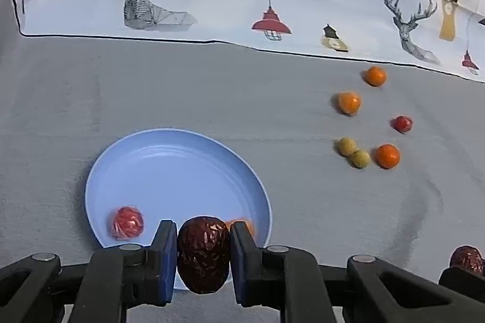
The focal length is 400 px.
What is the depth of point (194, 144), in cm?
47.4
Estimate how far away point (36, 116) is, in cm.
46.5
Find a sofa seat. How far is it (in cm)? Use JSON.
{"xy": [46, 120], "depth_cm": 46.6}
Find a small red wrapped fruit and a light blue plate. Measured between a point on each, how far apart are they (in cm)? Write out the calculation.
Small red wrapped fruit: at (127, 222), depth: about 37.4 cm
Light blue plate: at (175, 167), depth: about 45.6 cm
Offset across the image: about 6.2 cm
Depth offset = 45.6 - 37.4 = 8.2 cm
Total distance = sqrt(offset across the image^2 + depth offset^2) = sqrt(6.2^2 + 8.2^2) = 10.3 cm
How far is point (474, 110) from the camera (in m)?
0.743
